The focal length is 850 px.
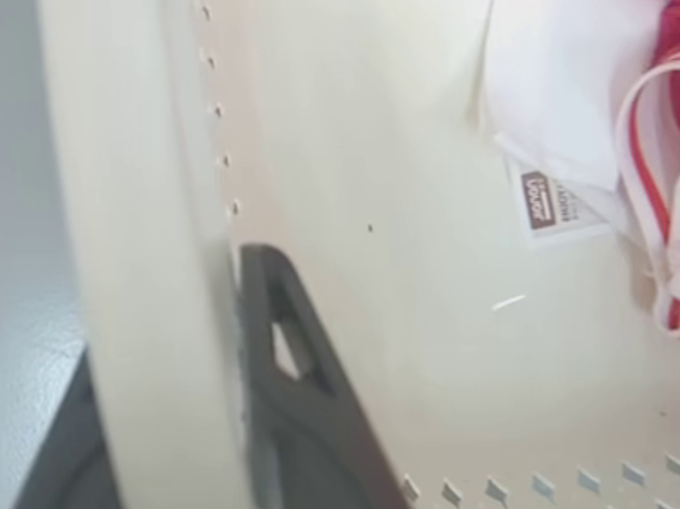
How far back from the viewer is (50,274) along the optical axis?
386 mm

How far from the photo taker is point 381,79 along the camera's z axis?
21.0cm

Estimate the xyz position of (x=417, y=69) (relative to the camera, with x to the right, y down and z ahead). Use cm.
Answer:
(1.9, -4.7, 21.2)

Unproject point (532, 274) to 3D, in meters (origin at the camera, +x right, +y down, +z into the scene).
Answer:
(0.046, 0.004, 0.218)

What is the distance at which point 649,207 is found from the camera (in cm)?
19.8

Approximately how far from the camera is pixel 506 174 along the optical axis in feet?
0.71

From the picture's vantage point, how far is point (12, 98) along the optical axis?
1.233ft

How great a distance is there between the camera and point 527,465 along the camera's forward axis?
214 millimetres

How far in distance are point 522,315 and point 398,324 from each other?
0.03 m

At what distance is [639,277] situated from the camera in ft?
0.71

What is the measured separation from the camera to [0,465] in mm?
388

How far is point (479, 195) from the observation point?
0.22 metres

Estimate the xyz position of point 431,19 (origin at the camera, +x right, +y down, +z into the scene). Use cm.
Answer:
(2.3, -5.9, 21.1)
